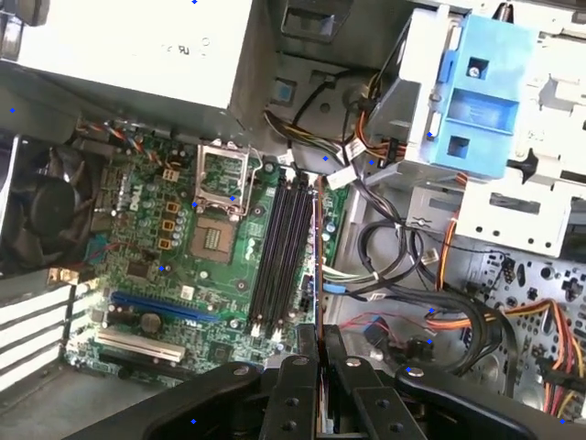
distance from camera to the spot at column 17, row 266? From the look of it, the spot at column 17, row 266 is 9.5 inches from the camera.
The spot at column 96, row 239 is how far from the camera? The spot at column 96, row 239 has a depth from the camera of 13.8 inches.
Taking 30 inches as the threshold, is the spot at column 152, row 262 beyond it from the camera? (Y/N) N
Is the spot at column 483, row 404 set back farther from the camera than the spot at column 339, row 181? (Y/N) N
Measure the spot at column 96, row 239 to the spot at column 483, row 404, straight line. The actual distance between the spot at column 96, row 239 and the spot at column 483, row 404 is close to 14.0 inches.
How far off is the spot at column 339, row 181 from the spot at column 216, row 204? Going straight from the spot at column 216, row 204 to the spot at column 339, row 181 covers 4.7 inches.
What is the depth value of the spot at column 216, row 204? Looking through the camera, the spot at column 216, row 204 is about 13.8 inches away.
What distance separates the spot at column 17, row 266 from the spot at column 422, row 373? The spot at column 422, row 373 lies at a distance from the spot at column 17, row 266 of about 10.3 inches.
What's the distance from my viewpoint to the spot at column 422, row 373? The spot at column 422, row 373 is at a depth of 4.2 inches.
